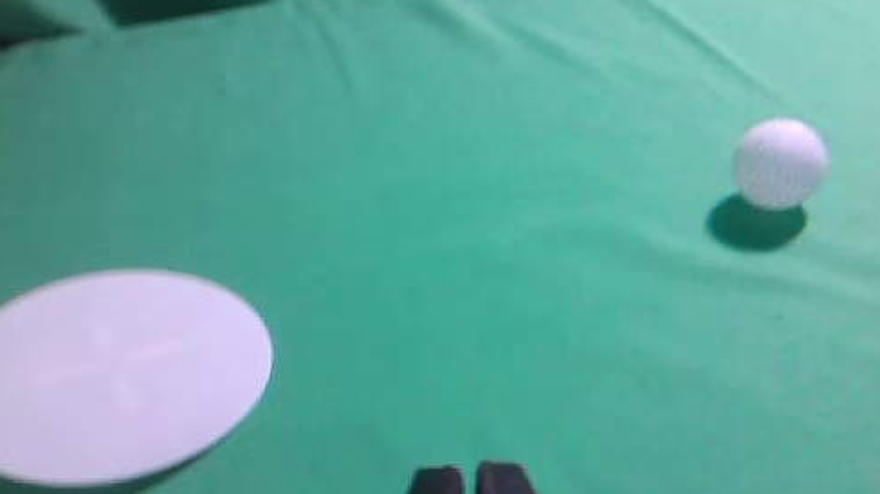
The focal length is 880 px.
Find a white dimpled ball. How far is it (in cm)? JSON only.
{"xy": [783, 157], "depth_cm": 38.2}
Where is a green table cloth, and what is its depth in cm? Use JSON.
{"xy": [458, 181], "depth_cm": 45.4}
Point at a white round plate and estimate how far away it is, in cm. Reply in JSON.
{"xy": [109, 375], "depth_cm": 34.1}
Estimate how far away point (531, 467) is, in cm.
30.0
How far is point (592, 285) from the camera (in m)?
0.376
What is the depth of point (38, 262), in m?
0.419
